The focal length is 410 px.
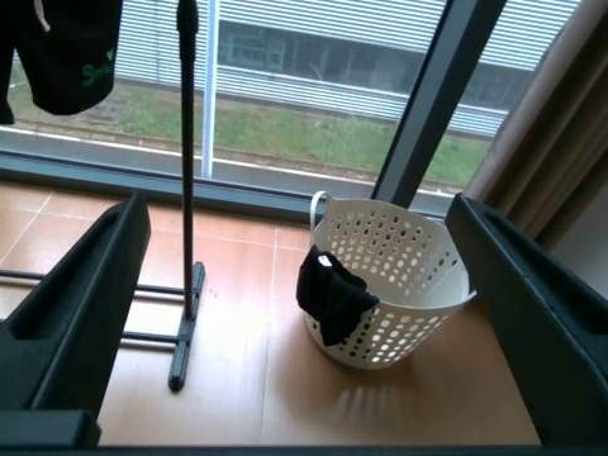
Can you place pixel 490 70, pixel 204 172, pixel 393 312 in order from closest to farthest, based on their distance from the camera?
pixel 393 312 < pixel 490 70 < pixel 204 172

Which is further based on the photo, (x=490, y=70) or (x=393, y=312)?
(x=490, y=70)

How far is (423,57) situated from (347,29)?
24.5cm

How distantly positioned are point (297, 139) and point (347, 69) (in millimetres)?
296

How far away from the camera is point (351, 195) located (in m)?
1.596

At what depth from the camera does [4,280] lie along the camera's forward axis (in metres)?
1.108

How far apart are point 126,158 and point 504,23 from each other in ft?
4.249

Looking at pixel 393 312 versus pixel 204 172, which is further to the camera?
pixel 204 172

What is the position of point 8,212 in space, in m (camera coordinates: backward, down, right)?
(-1.305, -0.055, -1.021)

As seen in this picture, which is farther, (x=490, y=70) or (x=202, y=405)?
(x=490, y=70)

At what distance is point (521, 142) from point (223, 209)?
97.0cm

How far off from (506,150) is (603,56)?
28.1 centimetres

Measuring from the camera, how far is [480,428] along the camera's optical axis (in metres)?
1.113

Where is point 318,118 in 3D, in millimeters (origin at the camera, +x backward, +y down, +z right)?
(-1387, -372, 46)

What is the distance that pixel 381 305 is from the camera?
0.955 metres

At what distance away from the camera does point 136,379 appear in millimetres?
980

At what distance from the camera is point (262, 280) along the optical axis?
130.9cm

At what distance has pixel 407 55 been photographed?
48.97 inches

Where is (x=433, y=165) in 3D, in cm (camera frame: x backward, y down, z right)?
(-144.5, -21.8, 44.4)

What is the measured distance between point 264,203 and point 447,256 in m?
0.665

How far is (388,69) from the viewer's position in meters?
1.272

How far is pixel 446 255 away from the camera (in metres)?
1.179

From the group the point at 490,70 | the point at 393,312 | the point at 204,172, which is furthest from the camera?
the point at 204,172
